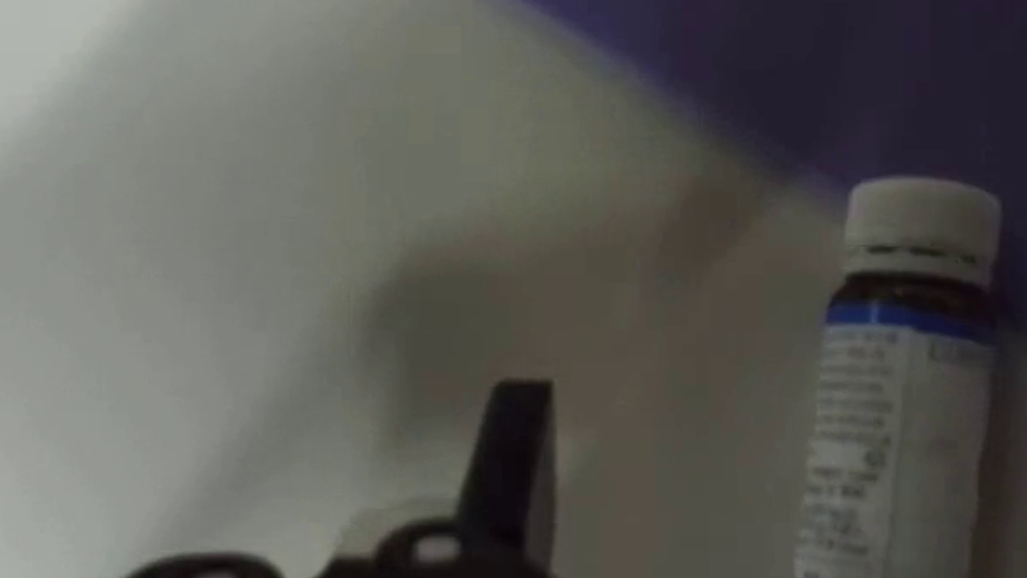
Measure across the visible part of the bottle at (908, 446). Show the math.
True size: about 2.4 cm
Opposite edges: (810, 434), (983, 456)
Size in the image = sqrt((983 - 810)^2 + (456 - 434)^2) = 174 px
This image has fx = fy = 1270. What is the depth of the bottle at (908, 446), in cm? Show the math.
Depth = focal length * true size / size in the image = 1270 * 2.4 / 174 = 17.5 cm
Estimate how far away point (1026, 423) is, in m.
0.189
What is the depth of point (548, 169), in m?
0.198
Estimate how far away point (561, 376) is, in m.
0.193
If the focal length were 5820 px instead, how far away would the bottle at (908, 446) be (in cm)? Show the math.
Depth = focal length * true size / size in the image = 5820 * 2.4 / 174 = 80.3 cm
